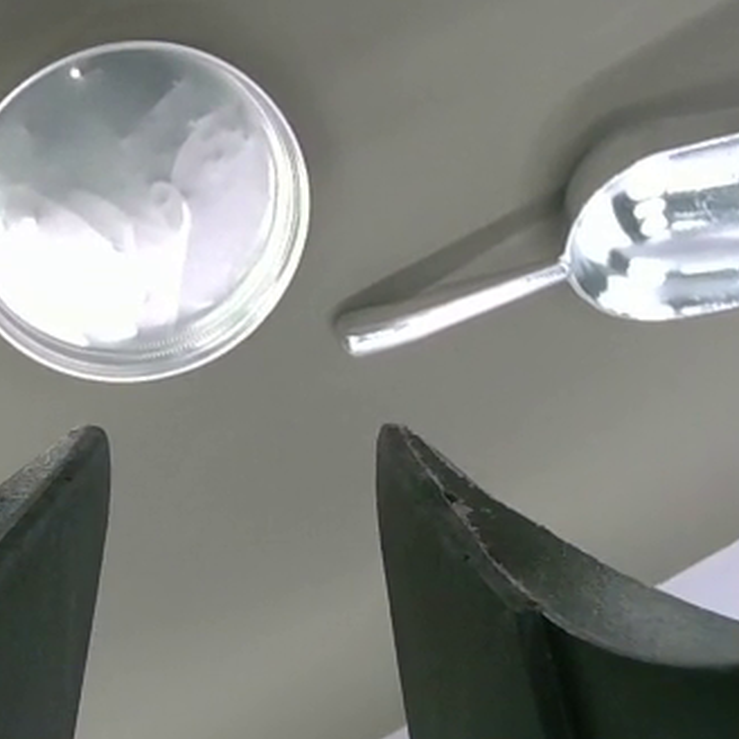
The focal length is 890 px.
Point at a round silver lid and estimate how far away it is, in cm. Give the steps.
Pixel: (131, 199)
Edge pixels: (131, 43), (131, 379)
Span in pixels = 379 - 43 = 336 px
Actual span ≈ 8.7 cm
Distance from the camera = focal length · actual span / span in pixels = 890 · 8.7 / 336 = 23.0 cm
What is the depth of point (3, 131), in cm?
20.6
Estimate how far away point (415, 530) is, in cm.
11.7
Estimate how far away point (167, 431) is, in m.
0.26
